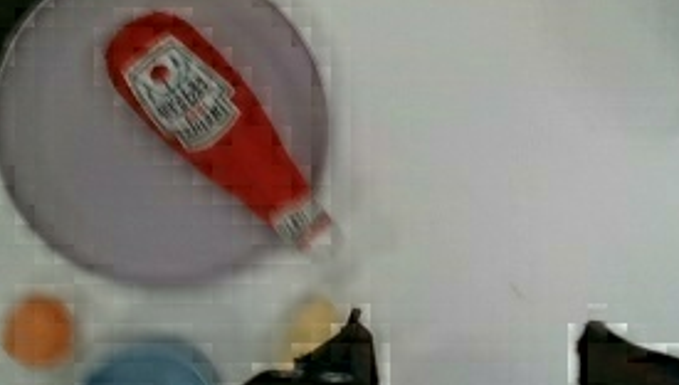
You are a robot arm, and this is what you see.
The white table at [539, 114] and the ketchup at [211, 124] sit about 10 inches from each other.
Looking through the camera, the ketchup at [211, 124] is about 21 inches away.
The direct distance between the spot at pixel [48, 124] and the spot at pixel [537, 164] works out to 14 inches.
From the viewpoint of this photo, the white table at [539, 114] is 23 inches away.
